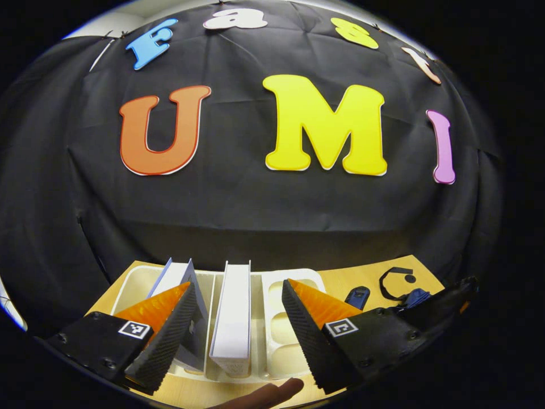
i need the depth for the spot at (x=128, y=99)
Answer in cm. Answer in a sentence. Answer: The distance between the lens and the spot at (x=128, y=99) is 32.2 cm.
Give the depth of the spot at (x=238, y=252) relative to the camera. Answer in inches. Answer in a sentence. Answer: The spot at (x=238, y=252) is at a depth of 19.0 in.
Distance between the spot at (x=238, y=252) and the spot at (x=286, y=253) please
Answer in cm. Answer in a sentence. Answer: The segment joining the spot at (x=238, y=252) and the spot at (x=286, y=253) has a length of 13.9 cm.
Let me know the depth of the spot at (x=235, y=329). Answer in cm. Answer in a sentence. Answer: The range from the camera to the spot at (x=235, y=329) is 12.5 cm.
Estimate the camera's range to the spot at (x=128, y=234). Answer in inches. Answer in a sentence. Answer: Seen from the camera, the spot at (x=128, y=234) lies at a depth of 17.7 in.
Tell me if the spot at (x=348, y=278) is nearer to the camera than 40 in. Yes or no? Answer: yes
